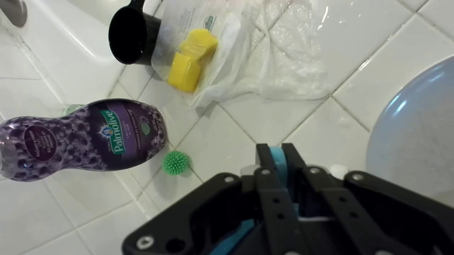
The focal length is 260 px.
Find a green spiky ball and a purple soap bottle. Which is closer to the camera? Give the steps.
Green spiky ball: at (177, 159), depth ~ 39.4 cm
Purple soap bottle: at (109, 136), depth ~ 33.4 cm
Comparison: 33.4 < 39.4
Answer: purple soap bottle
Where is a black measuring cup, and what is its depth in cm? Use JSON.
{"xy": [134, 26], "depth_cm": 37.3}
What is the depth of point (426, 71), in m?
0.24
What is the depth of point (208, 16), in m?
0.37
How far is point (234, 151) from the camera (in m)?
0.38
